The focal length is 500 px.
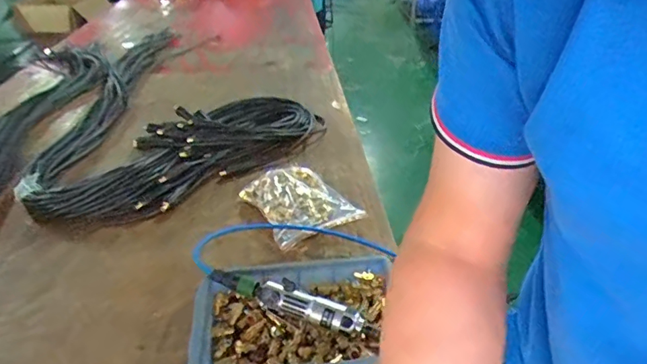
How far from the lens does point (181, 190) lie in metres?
1.102

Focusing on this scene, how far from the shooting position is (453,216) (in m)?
0.388

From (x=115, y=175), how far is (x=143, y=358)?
0.463 m

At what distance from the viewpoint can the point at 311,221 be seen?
99.8cm

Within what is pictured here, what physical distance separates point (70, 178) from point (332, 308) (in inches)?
30.01

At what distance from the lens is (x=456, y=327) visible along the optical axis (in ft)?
1.225

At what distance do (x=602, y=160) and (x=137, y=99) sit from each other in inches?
64.40

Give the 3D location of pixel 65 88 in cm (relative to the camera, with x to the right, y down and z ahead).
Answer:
(-93.9, -33.9, 181.6)

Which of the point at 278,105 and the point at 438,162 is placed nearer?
the point at 438,162

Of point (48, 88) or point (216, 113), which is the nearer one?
point (216, 113)

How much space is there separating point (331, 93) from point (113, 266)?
95.0 cm

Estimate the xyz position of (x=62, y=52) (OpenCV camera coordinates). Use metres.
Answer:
(-1.143, -0.568, 2.189)

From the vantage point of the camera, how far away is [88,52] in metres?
1.852

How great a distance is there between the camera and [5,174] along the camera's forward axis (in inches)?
41.43

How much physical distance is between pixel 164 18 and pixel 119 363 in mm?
2261

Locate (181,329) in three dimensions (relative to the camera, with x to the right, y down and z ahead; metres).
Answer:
(-0.220, 0.229, 0.774)

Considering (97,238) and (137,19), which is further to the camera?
(137,19)

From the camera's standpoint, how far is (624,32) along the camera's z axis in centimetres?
22.0

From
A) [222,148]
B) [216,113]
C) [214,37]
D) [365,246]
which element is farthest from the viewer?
[214,37]

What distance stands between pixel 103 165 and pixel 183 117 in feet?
0.759

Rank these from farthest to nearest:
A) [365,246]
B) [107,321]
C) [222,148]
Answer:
[222,148] > [365,246] > [107,321]

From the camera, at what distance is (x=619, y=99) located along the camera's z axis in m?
0.230

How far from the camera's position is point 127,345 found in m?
0.754
